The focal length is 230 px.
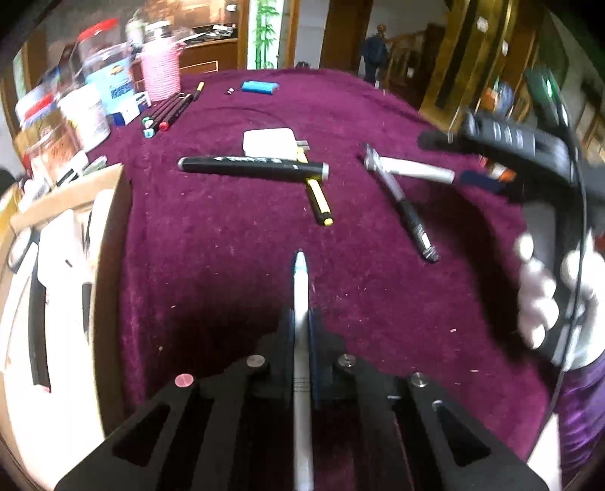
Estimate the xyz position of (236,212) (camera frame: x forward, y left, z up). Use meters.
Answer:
(0.179, 0.051, 0.033)

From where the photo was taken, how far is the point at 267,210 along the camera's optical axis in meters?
0.18

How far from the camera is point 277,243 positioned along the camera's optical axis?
16.6cm

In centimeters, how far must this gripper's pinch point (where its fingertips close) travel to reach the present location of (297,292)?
1.3

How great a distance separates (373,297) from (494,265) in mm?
154

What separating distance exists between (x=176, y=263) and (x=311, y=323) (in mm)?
105

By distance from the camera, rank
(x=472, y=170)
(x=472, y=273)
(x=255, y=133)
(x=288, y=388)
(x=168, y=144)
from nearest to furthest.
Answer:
(x=288, y=388)
(x=472, y=273)
(x=255, y=133)
(x=168, y=144)
(x=472, y=170)

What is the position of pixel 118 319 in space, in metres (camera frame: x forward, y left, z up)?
(0.114, 0.121, -0.044)

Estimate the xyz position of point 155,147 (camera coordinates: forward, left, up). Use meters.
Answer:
(0.231, 0.186, 0.135)

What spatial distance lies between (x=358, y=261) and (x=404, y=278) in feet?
0.12

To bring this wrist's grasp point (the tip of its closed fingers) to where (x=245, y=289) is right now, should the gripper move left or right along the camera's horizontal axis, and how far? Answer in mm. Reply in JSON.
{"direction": "left", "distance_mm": 35}

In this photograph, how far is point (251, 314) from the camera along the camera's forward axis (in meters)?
0.13

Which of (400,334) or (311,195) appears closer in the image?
(400,334)

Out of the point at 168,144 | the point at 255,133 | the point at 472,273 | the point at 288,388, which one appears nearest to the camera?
the point at 288,388

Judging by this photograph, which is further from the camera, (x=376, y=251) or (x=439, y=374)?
(x=376, y=251)

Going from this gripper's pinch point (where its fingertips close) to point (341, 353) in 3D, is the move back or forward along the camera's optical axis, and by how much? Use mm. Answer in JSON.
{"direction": "back", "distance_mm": 45}

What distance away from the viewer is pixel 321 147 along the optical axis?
252mm

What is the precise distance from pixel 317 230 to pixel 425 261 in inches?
3.65

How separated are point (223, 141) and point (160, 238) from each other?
150 millimetres

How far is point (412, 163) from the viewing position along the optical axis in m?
0.24

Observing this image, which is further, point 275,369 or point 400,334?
point 400,334

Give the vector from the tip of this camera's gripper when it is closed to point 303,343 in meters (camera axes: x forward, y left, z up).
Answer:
(-0.027, -0.001, -0.008)

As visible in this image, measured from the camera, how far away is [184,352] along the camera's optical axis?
4.50 inches

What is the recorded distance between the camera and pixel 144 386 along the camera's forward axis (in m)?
0.10

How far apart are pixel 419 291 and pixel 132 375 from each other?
0.20 meters

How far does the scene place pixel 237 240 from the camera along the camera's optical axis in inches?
6.45

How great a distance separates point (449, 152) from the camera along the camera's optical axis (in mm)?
144
